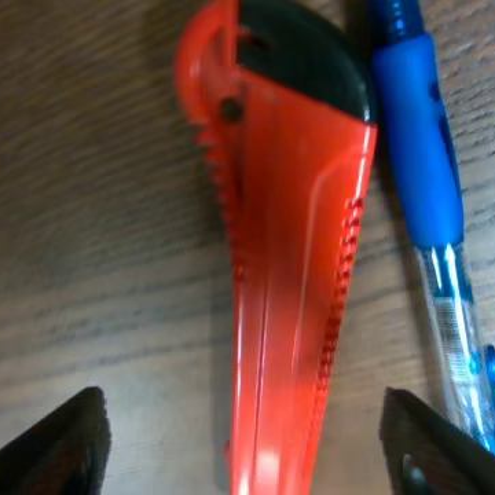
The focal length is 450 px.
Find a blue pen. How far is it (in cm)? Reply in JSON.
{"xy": [406, 70], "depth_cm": 8.2}
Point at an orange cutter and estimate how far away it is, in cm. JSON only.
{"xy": [271, 73], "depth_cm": 7.8}
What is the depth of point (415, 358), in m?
0.117
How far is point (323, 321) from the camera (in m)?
0.099
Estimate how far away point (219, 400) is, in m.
0.133
